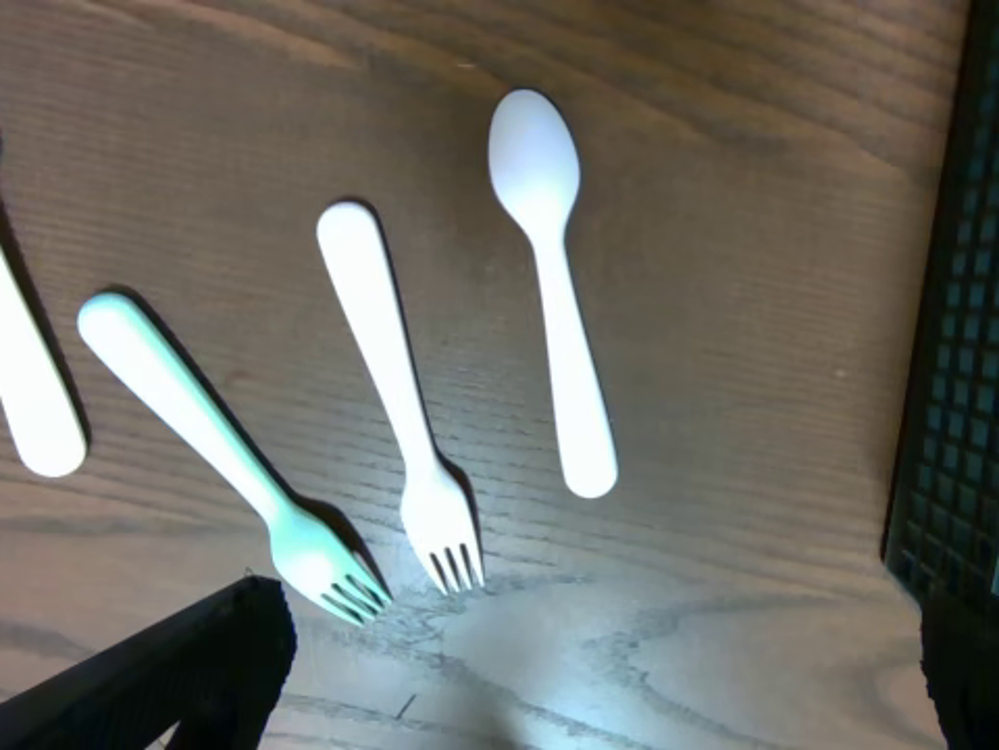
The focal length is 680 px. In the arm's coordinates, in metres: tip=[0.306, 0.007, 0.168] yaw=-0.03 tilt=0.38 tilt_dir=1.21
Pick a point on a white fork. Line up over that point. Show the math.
White fork: pixel (436, 509)
Where the gripper would land: (536, 417)
Error right in the image ≈ -0.040 m
Error up in the image ≈ -0.036 m
Image right, in the arm's axes = (cos(yaw), sin(yaw)) = (cos(-0.03), sin(-0.03)) = (1.000, -0.030)
Image up, in the arm's axes = (-sin(yaw), cos(yaw)) = (0.030, 1.000)
Move = error right · image right + error up · image up = -0.040 · (1.000, -0.030) + (-0.036) · (0.030, 1.000) = (-0.041, -0.035) m
New position = tip + move = (0.306, 0.007) + (-0.041, -0.035) = (0.265, -0.028) m
Distance to move = √((-0.041)² + (-0.035)²) = 0.054 m
Lined up before the move (within 0.02 m)? 0.054 ≥ 0.02, so no
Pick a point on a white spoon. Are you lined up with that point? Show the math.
White spoon: pixel (533, 155)
Where the gripper would land: (536, 417)
Error right in the image ≈ -0.002 m
Error up in the image ≈ 0.102 m
Image right, in the arm's axes = (cos(yaw), sin(yaw)) = (cos(-0.03), sin(-0.03)) = (1.000, -0.030)
Image up, in the arm's axes = (-sin(yaw), cos(yaw)) = (0.030, 1.000)
Move = error right · image right + error up · image up = -0.002 · (1.000, -0.030) + 0.102 · (0.030, 1.000) = (0.001, 0.102) m
New position = tip + move = (0.306, 0.007) + (0.001, 0.102) = (0.307, 0.109) m
Distance to move = √(0.001² + 0.102²) = 0.102 m
Lined up (within 0.02 m)? 0.102 ≥ 0.02, so no
